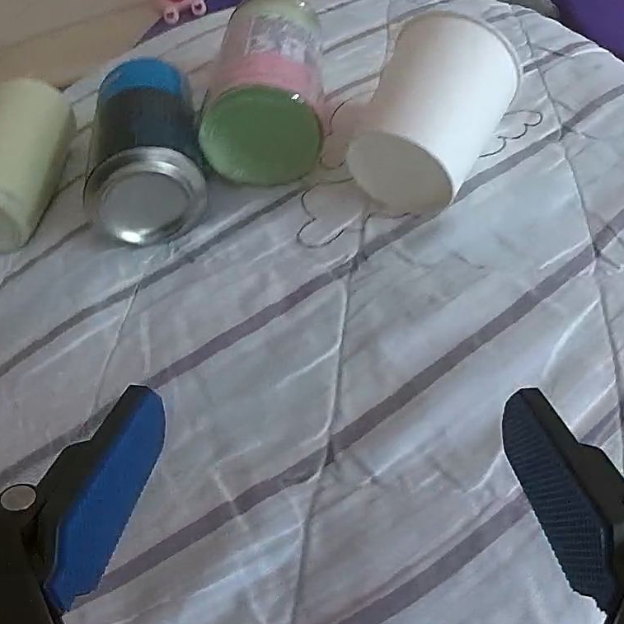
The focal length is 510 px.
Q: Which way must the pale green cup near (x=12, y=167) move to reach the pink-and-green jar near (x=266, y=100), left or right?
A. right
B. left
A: A
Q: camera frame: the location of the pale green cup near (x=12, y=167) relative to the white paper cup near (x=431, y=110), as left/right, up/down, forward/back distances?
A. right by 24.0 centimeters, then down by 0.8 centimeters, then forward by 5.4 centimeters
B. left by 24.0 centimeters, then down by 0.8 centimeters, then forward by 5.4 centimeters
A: B
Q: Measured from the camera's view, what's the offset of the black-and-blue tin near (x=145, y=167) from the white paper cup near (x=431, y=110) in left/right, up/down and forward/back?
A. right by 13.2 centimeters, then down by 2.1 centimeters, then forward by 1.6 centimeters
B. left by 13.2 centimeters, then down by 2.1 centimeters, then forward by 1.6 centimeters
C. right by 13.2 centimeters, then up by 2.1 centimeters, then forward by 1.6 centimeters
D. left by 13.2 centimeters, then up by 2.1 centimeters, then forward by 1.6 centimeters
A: B
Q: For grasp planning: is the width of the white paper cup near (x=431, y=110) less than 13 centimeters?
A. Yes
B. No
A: A
